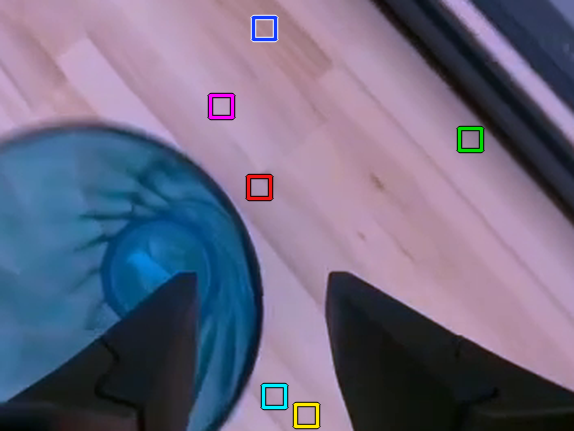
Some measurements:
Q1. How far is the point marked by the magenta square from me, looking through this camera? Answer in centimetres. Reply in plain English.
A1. The point marked by the magenta square lies at roughly 29.1 cm from the camera.

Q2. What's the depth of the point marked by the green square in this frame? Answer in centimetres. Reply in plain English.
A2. Relative to the camera, the point marked by the green square sits at a depth of 30.6 cm.

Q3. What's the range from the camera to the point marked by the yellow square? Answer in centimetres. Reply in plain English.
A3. Along the camera's viewing axis, the point marked by the yellow square is 28.6 cm out.

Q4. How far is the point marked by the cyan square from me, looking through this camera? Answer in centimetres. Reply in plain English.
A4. The image puts the point marked by the cyan square at a depth of 28.5 cm.

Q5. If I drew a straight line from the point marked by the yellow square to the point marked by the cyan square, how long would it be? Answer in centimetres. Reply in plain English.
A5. The distance from the point marked by the yellow square to the point marked by the cyan square is 2.0 cm.

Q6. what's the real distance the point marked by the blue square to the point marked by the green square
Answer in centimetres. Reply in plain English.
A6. The direct distance between the point marked by the blue square and the point marked by the green square works out to 13.0 cm.

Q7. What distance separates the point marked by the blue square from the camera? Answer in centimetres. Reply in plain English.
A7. The camera sees the point marked by the blue square at a depth of 29.7 cm.

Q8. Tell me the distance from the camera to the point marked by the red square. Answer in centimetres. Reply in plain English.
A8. In camera coordinates, the point marked by the red square has a depth of 29.1 cm.

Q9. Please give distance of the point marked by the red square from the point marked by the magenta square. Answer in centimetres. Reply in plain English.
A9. The Euclidean distance from the point marked by the red square to the point marked by the magenta square measures 5.0 cm.

